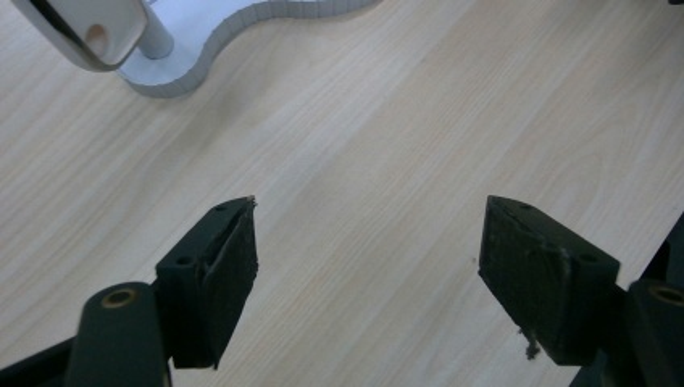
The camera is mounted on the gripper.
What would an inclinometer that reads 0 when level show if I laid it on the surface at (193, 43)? 3°
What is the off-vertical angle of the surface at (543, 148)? 90°
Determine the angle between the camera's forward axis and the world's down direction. 11°
